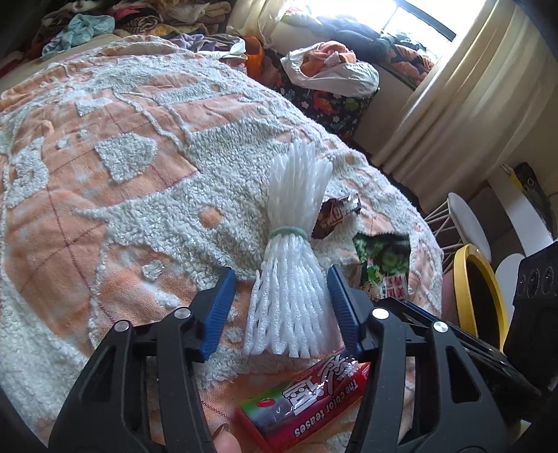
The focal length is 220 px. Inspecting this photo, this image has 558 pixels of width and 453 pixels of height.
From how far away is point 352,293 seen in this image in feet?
0.297

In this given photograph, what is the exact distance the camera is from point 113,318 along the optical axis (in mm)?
71

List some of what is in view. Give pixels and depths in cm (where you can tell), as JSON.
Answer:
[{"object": "green snack packet", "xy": [383, 268], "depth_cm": 14.0}, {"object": "yellow bin", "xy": [477, 296]}, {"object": "white foam net", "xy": [296, 251]}, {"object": "brown candy wrapper", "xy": [334, 214], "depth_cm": 15.3}, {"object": "red tube", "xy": [314, 400], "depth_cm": 6.7}, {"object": "white stool", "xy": [467, 222]}]

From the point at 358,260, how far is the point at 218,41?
137.5 cm

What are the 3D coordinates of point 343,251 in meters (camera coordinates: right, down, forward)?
(0.050, 0.023, 0.159)

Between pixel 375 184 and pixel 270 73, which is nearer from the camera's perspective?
pixel 375 184

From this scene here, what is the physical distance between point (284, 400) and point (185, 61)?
0.460m

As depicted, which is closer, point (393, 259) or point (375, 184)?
point (393, 259)

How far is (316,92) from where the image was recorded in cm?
85.5

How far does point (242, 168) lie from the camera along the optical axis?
16.7 cm

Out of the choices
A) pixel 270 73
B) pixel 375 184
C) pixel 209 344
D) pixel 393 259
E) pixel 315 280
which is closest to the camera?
pixel 209 344

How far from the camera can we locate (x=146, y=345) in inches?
2.32

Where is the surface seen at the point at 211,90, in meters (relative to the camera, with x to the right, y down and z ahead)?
(-0.082, -0.160, 0.218)

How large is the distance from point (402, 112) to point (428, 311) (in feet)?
3.881

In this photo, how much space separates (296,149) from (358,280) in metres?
0.105

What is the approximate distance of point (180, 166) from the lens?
142 millimetres

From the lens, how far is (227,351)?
0.094 m

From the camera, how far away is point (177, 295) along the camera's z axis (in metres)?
0.097
